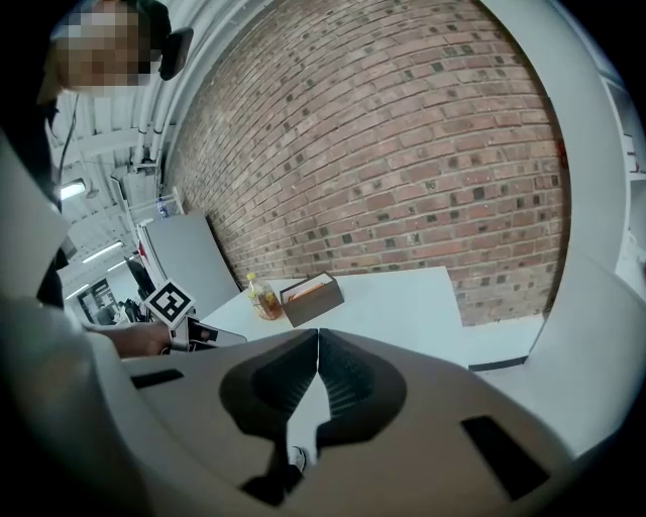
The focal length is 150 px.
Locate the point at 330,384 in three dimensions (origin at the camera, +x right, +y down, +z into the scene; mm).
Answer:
(7, 90, 88)

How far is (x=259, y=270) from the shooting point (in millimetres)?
1112

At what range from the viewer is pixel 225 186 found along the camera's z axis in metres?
0.928

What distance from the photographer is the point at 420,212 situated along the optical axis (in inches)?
19.18

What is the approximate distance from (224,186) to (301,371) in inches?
48.39

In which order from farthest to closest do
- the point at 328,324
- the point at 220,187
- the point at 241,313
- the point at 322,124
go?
the point at 220,187 > the point at 241,313 > the point at 322,124 > the point at 328,324

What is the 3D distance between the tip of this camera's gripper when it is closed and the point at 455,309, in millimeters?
403

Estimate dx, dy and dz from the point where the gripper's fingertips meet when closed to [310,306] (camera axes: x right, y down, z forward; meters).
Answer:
(-0.027, 0.116, 0.384)

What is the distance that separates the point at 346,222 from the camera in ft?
2.112

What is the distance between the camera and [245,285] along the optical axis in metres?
1.346

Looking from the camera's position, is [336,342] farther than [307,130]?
No

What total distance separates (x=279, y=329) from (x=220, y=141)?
1.208 meters

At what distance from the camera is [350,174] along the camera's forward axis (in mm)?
549

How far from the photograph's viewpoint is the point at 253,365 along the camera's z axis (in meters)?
0.058

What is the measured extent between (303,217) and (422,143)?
0.583m

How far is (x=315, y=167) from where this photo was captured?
600mm

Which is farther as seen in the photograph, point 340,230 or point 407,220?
point 340,230

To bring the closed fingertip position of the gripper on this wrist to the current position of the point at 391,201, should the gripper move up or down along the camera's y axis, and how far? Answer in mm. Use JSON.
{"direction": "up", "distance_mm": 255}

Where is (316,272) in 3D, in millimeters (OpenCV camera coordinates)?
(-24, 92, 841)

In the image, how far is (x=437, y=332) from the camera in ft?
0.892

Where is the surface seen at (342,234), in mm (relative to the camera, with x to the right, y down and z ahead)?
(98, -93, 675)

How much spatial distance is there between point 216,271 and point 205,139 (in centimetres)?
108.8

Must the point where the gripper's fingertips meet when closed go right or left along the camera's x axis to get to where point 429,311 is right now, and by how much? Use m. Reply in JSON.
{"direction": "right", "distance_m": 0.290}

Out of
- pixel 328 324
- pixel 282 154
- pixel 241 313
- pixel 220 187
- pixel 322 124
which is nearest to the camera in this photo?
pixel 328 324

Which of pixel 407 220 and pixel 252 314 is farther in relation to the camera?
pixel 252 314

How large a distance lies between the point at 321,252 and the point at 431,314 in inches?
21.72

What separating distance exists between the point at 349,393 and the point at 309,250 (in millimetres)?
746
